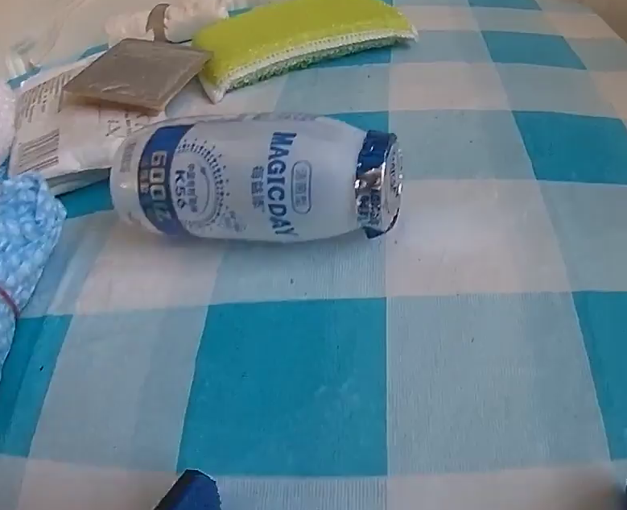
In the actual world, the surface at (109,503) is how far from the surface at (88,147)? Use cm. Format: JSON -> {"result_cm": 16.0}
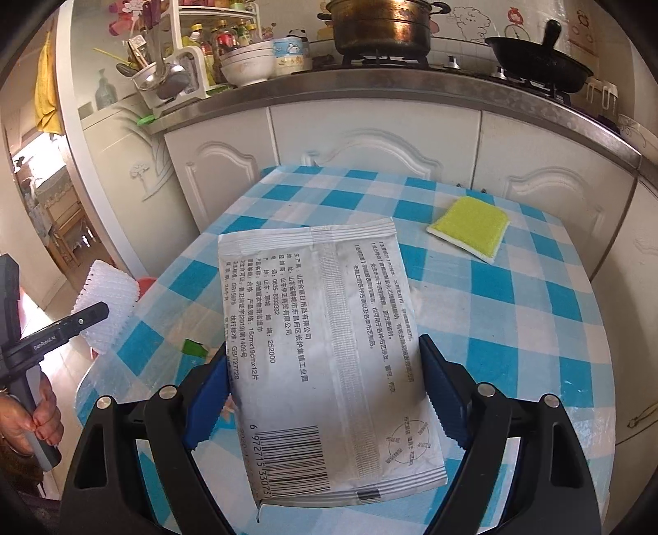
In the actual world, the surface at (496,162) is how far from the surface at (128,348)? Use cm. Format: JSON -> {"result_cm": 62.7}
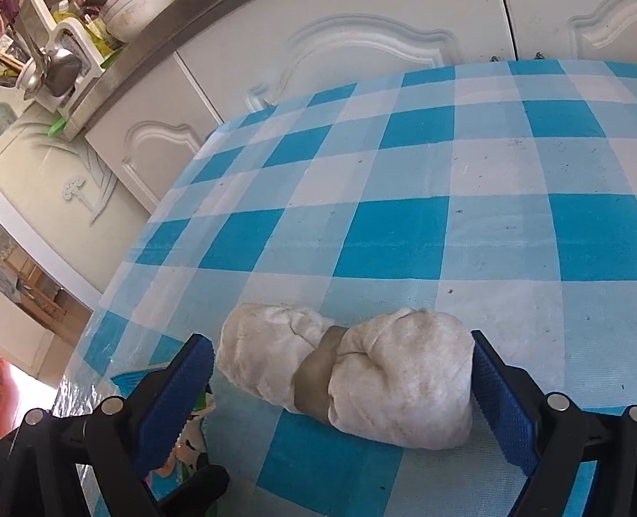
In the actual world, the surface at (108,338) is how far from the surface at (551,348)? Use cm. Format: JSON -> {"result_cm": 30.9}
